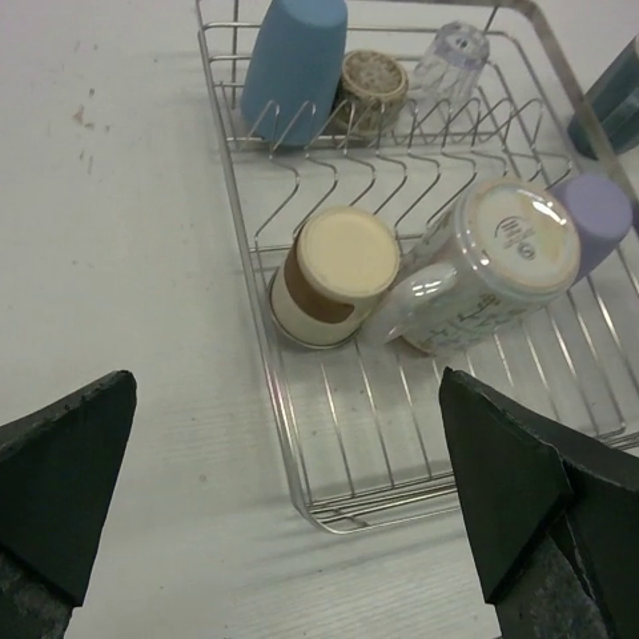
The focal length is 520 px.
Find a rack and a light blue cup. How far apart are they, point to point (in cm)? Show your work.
Rack: at (618, 360), depth ≈ 47.0 cm
Light blue cup: at (298, 49), depth ≈ 37.0 cm
Gap across the image ≈ 36.9 cm
Depth gap = 47.0 − 37.0 = 10.0 cm
Straight-line distance = √(gap across the image² + depth gap²) = √(36.9² + 10.0²) = 38.2 cm
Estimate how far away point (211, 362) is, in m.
0.387
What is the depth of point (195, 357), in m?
0.386
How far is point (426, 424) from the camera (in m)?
0.406
